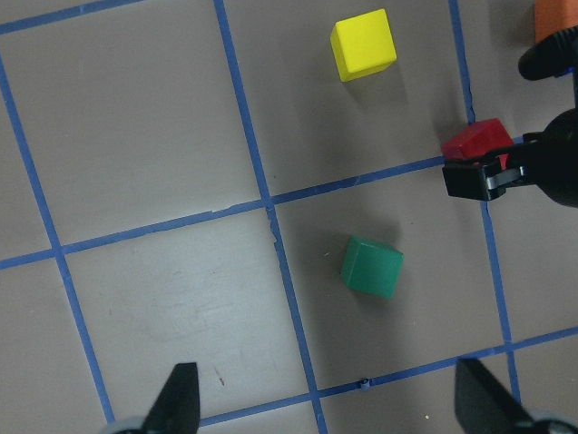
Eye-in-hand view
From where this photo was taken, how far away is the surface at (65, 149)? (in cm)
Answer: 45.5 cm
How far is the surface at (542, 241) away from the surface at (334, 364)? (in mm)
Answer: 283 mm
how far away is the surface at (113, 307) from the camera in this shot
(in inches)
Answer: 18.8 in
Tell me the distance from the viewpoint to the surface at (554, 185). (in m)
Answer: 0.299 m
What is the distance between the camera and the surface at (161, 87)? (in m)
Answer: 0.450 m
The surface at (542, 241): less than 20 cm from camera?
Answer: no
